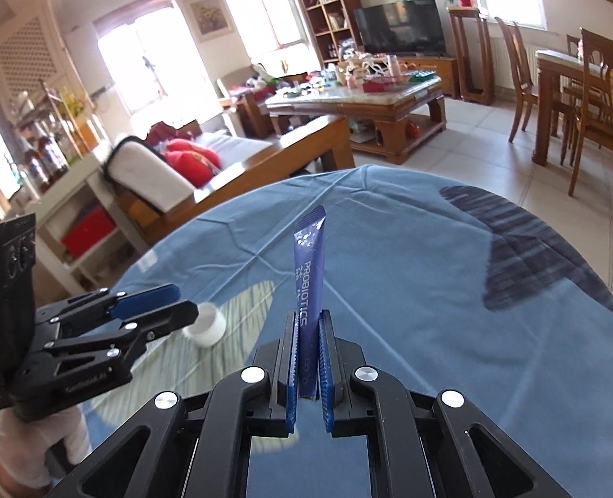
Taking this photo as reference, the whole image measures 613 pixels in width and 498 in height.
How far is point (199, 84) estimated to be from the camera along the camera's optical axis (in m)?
2.882

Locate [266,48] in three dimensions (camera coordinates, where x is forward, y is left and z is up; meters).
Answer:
(3.194, 0.558, 2.900)

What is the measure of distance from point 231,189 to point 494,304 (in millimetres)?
829

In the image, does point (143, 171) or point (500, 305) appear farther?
point (143, 171)

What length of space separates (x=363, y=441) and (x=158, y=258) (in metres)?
0.305

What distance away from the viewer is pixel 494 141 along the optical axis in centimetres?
166.9

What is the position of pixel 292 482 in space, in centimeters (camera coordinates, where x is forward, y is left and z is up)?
(11.9, 0.8, -13.5)

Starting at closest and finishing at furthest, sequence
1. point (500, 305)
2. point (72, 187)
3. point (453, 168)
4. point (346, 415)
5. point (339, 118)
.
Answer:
point (346, 415) < point (500, 305) < point (72, 187) < point (339, 118) < point (453, 168)

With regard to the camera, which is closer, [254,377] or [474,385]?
[254,377]

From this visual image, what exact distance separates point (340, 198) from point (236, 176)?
0.643 metres

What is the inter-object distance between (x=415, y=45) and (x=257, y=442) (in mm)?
3830

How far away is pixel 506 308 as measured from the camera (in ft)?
0.495

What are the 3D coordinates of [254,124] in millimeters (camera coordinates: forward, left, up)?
(2690, 547, 1320)

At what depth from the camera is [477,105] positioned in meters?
2.238

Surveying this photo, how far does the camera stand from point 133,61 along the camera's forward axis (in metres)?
2.217

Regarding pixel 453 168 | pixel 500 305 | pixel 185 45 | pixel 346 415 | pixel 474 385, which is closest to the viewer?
pixel 346 415

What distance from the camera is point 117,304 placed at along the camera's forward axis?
168 millimetres

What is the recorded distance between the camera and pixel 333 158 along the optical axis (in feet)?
3.486

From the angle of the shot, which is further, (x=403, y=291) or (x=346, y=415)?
(x=403, y=291)

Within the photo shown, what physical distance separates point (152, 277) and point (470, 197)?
0.358 metres

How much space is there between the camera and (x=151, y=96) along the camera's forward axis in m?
2.569

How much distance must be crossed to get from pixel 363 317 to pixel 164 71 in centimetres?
367.7

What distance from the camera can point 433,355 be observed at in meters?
0.152
